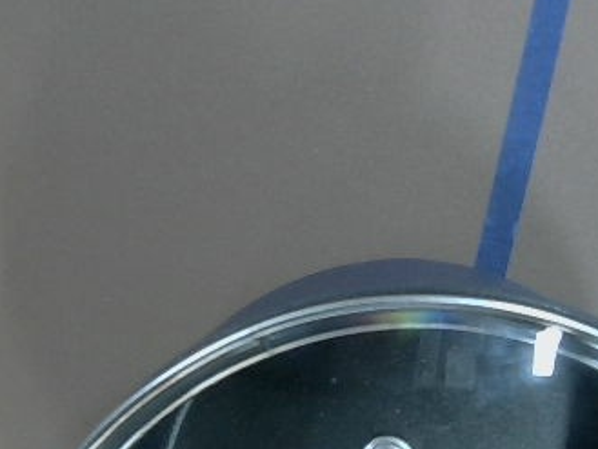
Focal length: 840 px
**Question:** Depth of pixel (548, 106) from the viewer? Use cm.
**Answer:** 24.1

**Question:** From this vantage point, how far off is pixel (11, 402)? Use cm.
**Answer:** 25.9

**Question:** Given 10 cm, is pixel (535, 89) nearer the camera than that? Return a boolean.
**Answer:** False

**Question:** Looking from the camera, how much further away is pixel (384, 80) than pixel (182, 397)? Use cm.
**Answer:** 5.6

